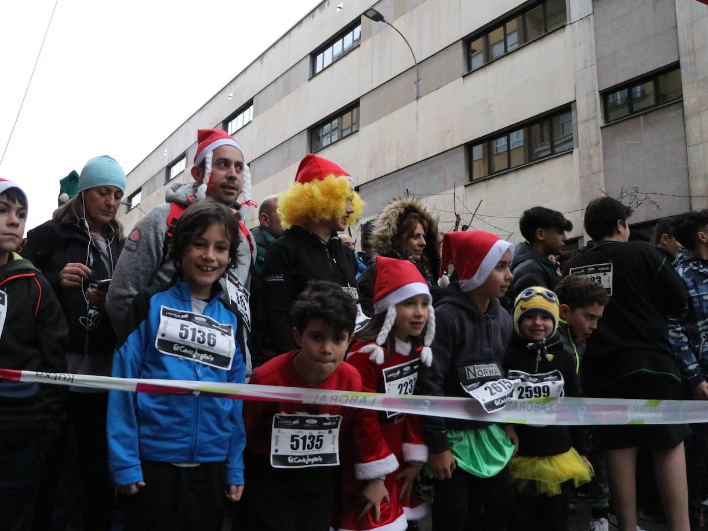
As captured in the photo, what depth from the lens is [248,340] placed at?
317 cm

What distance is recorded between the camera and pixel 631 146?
469 inches

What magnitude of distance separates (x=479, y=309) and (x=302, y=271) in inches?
37.6

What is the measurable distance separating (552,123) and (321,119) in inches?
398

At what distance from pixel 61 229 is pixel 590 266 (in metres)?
3.20

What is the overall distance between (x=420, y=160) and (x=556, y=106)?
184 inches

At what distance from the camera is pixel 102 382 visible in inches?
89.9

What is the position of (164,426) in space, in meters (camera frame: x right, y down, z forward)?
(-0.71, 0.61, 2.32)

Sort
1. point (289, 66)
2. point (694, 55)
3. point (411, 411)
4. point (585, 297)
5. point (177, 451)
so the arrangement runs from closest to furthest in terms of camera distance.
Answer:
1. point (177, 451)
2. point (411, 411)
3. point (585, 297)
4. point (694, 55)
5. point (289, 66)

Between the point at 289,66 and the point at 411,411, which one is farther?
the point at 289,66

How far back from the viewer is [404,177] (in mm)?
18101

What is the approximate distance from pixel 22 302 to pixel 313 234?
1494mm

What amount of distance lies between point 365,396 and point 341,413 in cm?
17

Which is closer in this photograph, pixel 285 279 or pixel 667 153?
pixel 285 279

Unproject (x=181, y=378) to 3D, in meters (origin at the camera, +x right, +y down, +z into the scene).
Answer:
(-0.67, 0.44, 2.41)

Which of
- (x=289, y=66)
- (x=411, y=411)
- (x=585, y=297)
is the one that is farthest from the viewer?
(x=289, y=66)

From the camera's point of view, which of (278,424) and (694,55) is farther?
(694,55)

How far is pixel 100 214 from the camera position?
3.45 metres

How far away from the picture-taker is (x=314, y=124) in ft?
73.4

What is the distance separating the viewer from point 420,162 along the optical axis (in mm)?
17504

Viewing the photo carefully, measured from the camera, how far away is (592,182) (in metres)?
12.6

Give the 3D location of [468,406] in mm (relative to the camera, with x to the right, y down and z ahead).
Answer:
(554, 684, 2973)

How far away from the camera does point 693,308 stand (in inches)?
173
